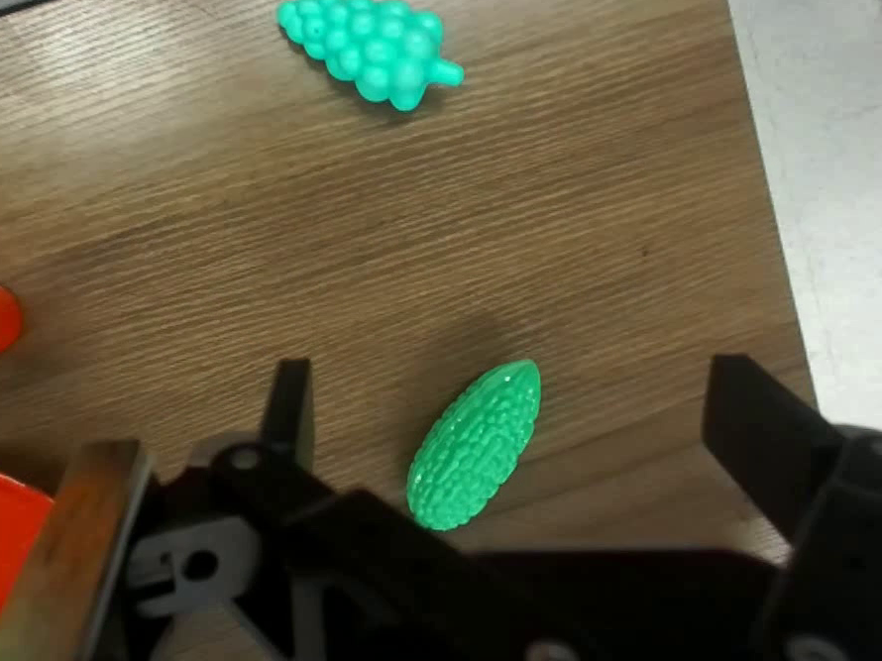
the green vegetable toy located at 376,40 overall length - 9 cm
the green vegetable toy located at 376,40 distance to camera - 32 cm
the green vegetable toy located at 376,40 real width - 4 cm
